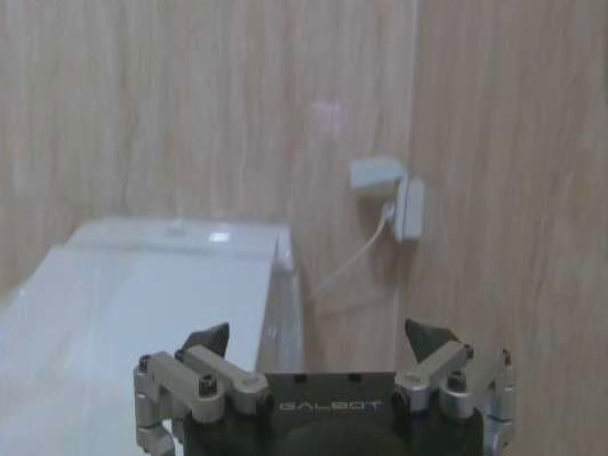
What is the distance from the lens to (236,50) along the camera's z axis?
0.86 meters

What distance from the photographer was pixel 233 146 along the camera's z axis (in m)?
0.87

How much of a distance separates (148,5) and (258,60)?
27.9 centimetres

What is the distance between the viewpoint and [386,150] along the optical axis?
0.85 metres

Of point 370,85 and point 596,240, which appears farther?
point 370,85

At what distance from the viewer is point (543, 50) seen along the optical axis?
0.41 metres

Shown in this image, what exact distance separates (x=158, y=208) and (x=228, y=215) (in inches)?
6.63

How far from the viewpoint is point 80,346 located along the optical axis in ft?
1.67

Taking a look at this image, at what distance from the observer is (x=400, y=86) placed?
84.7cm

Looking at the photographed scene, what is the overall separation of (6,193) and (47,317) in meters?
0.50

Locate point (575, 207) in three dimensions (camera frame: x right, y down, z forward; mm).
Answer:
(255, -15, 342)

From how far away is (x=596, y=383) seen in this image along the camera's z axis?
30.6 cm

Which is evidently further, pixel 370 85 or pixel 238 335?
pixel 370 85

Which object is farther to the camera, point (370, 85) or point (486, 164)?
point (370, 85)

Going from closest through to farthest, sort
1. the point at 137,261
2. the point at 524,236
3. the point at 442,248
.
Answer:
the point at 524,236
the point at 137,261
the point at 442,248

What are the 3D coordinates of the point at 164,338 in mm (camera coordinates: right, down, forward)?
(-190, 112, 501)

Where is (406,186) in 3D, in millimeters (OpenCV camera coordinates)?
(211, -65, 761)

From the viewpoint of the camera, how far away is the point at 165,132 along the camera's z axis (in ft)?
2.85

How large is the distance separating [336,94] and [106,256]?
1.779ft

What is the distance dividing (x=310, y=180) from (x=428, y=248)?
11.31 inches

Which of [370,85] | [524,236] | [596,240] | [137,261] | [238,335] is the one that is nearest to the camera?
[596,240]

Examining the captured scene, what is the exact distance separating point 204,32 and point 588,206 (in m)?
0.79

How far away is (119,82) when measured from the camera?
86.4 cm
